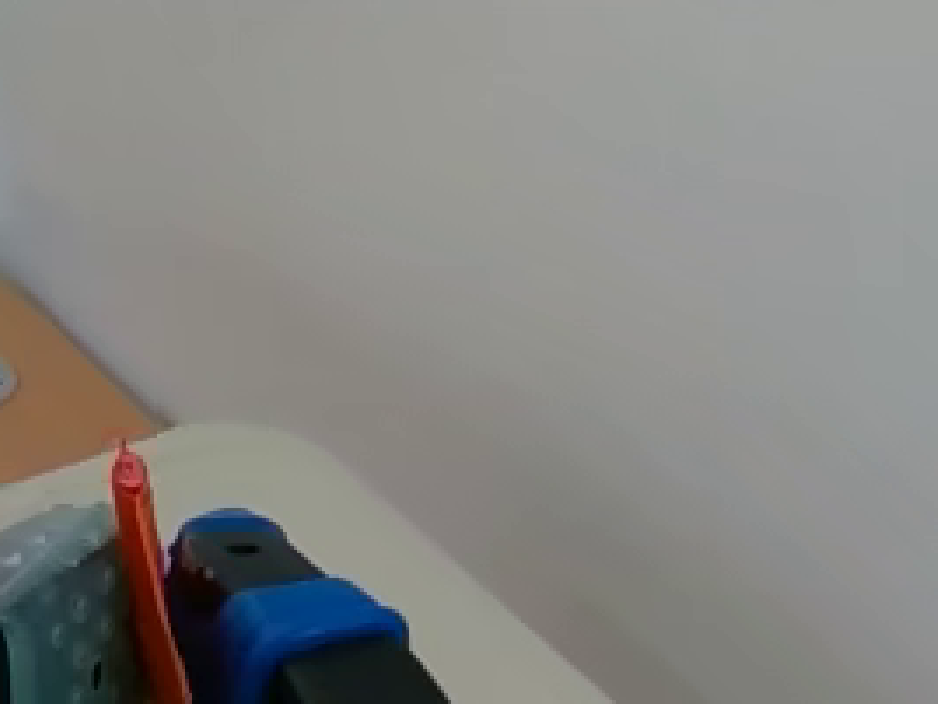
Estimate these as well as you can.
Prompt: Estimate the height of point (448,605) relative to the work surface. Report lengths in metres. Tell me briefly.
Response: Relative to the work surface, the height of point (448,605) is 0.00 metres.

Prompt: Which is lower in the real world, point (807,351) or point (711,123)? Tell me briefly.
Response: Of point (807,351) and point (711,123), point (807,351) is lower.

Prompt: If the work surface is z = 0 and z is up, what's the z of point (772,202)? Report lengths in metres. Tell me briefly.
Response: Relative to the work surface, the height of point (772,202) is 0.15 metres.

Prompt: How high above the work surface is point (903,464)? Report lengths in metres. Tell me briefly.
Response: Measured up from the work surface, point (903,464) is at 0.08 metres.

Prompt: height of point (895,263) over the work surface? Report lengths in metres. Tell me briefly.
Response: Point (895,263) is 0.16 metres above the work surface.

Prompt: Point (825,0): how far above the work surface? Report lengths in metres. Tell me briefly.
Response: Point (825,0) is 0.23 metres above the work surface.

